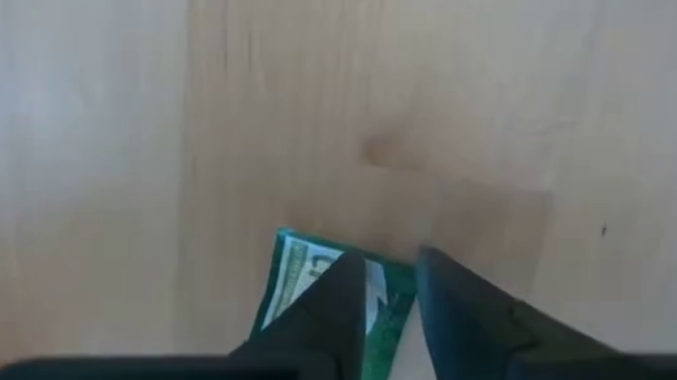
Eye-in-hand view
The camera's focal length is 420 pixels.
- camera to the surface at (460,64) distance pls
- 3.3 in
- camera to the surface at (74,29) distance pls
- 3.8 in
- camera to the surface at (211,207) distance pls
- 3.9 in
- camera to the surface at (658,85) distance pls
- 3.1 in
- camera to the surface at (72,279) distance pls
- 4.3 in
